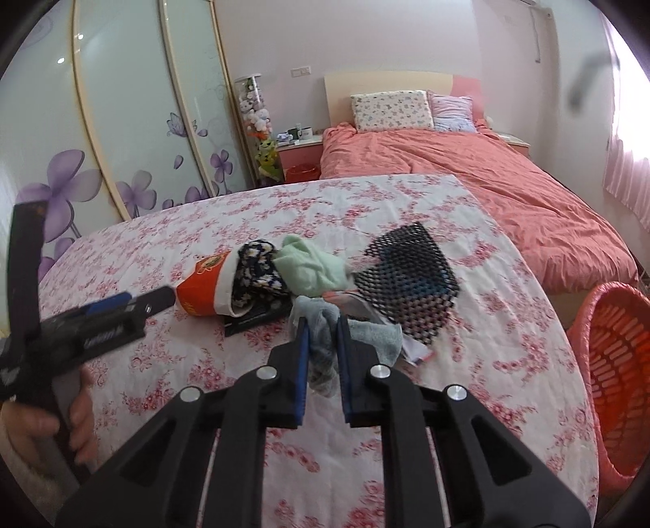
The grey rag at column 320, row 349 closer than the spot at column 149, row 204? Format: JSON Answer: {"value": true}
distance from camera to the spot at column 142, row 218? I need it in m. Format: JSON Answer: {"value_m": 0.499}
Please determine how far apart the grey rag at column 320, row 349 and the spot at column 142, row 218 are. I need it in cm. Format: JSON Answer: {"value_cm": 61.8}
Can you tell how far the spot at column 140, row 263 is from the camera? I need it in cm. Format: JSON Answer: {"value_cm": 32.9}
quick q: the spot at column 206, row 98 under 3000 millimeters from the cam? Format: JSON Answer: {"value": true}
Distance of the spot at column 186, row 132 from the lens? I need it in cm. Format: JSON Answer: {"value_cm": 136.7}
